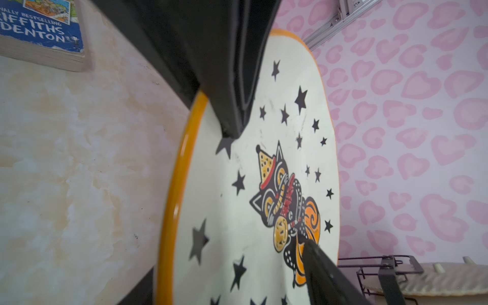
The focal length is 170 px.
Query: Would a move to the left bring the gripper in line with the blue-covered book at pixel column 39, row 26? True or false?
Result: true
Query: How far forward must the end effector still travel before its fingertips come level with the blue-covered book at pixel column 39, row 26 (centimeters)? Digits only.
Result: 18.4
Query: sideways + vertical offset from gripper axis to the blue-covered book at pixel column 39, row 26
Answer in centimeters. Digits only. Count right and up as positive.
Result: [-23.6, 12.3]
